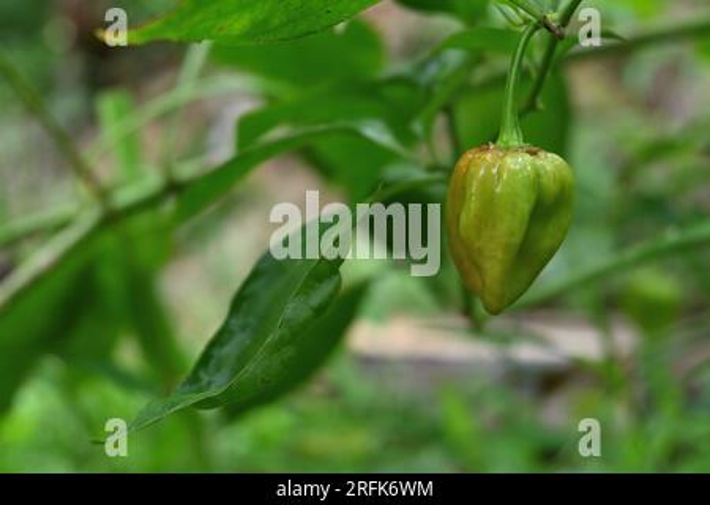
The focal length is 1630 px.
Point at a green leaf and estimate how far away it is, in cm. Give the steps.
Position in the image: (269, 150)
Edge pixels: (179, 196), (382, 123)
Apparent size = √((382 − 179)² + (196 − 123)²) = 216 px
Actual size ≈ 6.5 cm
Depth = focal length × actual size / apparent size = 1630 × 6.5 / 216 = 49.1 cm
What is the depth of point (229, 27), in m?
0.364
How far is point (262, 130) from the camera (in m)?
0.522
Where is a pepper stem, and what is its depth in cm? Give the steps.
Position in the image: (510, 95)
Edge pixels: (505, 147), (530, 24)
Apparent size = √((530 − 505)² + (147 − 24)²) = 126 px
Actual size ≈ 3.0 cm
Depth = focal length × actual size / apparent size = 1630 × 3.0 / 126 = 38.8 cm
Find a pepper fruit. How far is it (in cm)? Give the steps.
Position in the image: (507, 209)
Edge pixels: (494, 313), (532, 26)
Apparent size = √((532 − 494)² + (313 − 26)²) = 290 px
Actual size ≈ 6.8 cm
Depth = focal length × actual size / apparent size = 1630 × 6.8 / 290 = 38.2 cm
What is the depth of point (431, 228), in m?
0.526
